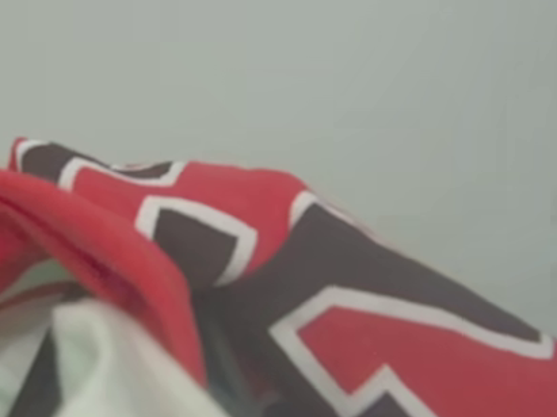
What's the range from the camera to the spot at pixel (466, 159)? Tell me briefly. -> 0.696 metres.
distance from camera to the spot at pixel (549, 203)? Tell me briefly. -> Close to 0.771 metres.
Of the spot at pixel (355, 108) and the spot at pixel (77, 62), which lies nearer to the camera? Tell me briefly. -> The spot at pixel (77, 62) is nearer the lens.
